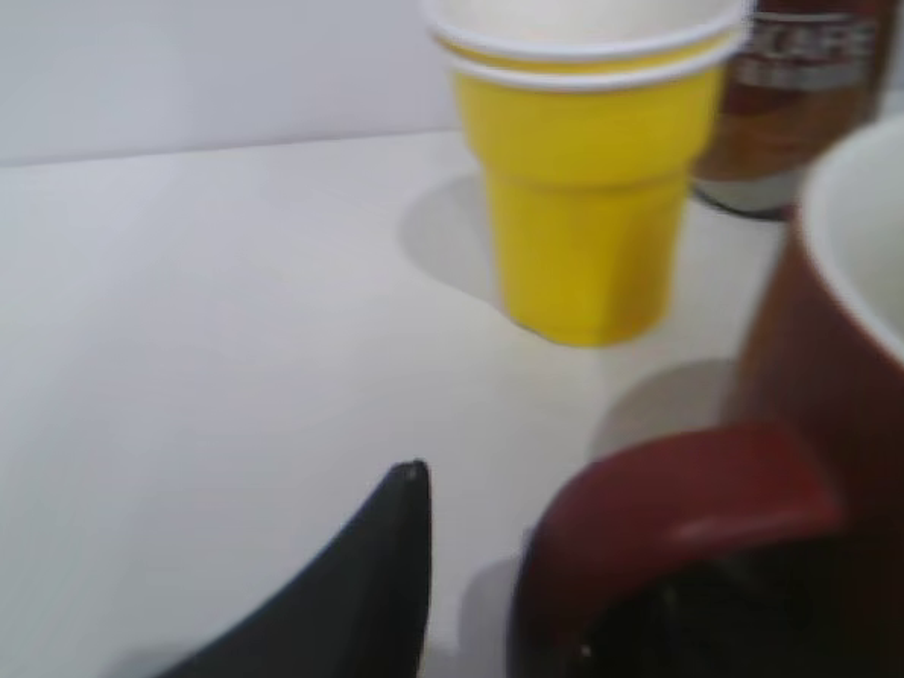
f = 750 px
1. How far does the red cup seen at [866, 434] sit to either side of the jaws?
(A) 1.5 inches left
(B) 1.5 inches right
B
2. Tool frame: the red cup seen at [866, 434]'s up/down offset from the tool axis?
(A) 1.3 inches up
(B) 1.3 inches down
A
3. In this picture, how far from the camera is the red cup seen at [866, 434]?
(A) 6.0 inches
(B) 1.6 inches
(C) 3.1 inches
C
